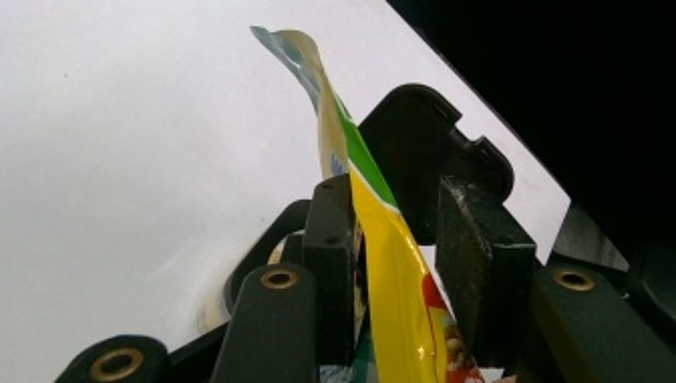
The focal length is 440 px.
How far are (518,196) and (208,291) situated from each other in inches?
12.73

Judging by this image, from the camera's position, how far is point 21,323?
0.727 feet

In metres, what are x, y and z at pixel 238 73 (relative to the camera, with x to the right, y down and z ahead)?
(-0.077, -0.092, 0.346)

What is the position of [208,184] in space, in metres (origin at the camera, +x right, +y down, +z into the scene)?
(-0.087, -0.005, 0.297)

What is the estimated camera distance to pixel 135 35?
0.32 m

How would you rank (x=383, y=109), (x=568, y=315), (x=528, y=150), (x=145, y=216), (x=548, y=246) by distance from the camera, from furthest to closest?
(x=528, y=150), (x=548, y=246), (x=145, y=216), (x=383, y=109), (x=568, y=315)

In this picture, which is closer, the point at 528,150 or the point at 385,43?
the point at 385,43

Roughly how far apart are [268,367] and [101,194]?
24.8 centimetres

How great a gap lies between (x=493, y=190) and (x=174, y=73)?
240 mm

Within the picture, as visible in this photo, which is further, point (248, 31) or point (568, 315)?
point (248, 31)

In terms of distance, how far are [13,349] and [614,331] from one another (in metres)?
0.26

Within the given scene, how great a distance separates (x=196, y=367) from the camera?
0.227 ft

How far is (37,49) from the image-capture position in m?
0.28

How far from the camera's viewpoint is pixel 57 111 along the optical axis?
27.2 centimetres

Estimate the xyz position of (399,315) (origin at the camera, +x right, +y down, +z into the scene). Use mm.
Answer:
(13, 25, 89)

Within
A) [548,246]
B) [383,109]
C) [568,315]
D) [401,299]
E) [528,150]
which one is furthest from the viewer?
[528,150]

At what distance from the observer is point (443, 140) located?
198 mm

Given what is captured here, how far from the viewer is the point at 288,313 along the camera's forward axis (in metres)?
0.07

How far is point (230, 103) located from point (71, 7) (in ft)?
0.39

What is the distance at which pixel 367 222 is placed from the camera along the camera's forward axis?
99 millimetres

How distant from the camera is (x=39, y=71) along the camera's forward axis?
0.28 meters

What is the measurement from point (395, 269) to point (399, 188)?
0.418 ft
